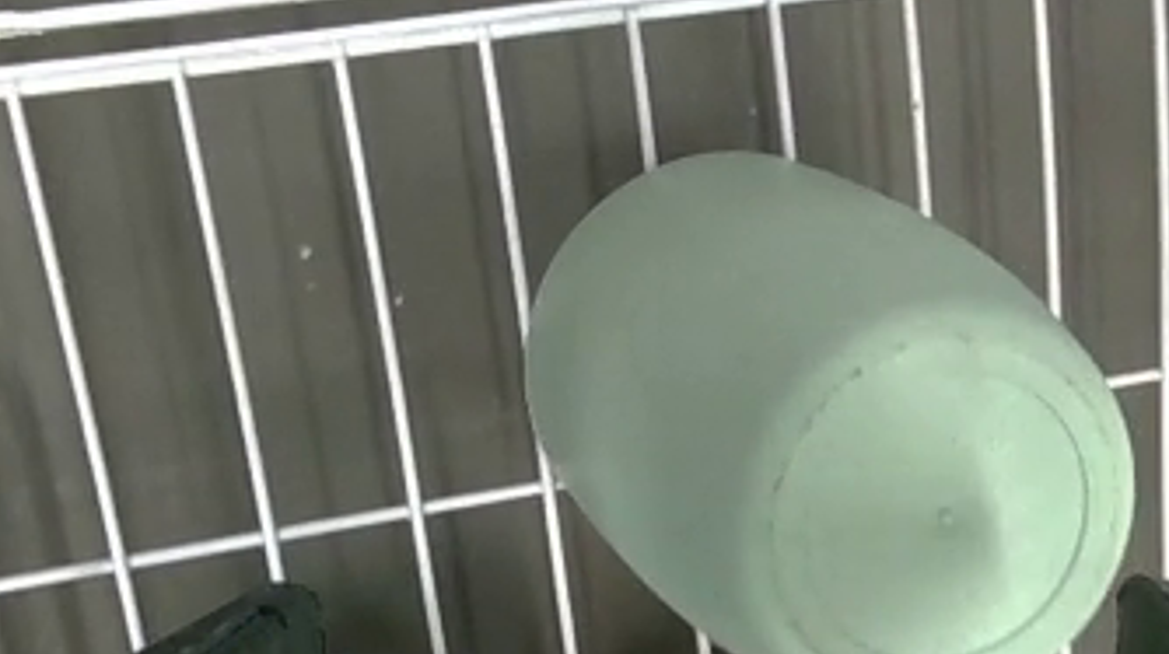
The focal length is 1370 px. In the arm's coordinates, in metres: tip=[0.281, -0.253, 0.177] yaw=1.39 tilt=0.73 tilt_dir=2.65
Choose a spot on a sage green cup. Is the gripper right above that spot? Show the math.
Sage green cup: pixel (820, 421)
Where the gripper would land: (658, 551)
Offset right in the picture ≈ 0.015 m
Offset up in the picture ≈ 0.019 m
Picture right, in the arm's axes = (cos(yaw), sin(yaw)) = (cos(1.39), sin(1.39)) = (0.180, 0.984)
Picture up, in the arm's axes = (-sin(yaw), cos(yaw)) = (-0.984, 0.180)
Move = offset right · picture right + offset up · picture up = 0.015 · (0.180, 0.984) + 0.019 · (-0.984, 0.180) = (-0.016, 0.018) m
Goal = tip + move = (0.281, -0.253) + (-0.016, 0.018) = (0.265, -0.235) m
Length of the move = √((-0.016)² + 0.018²) = 0.024 m
Lined up (within 0.02 m)? 0.024 ≥ 0.02, so no
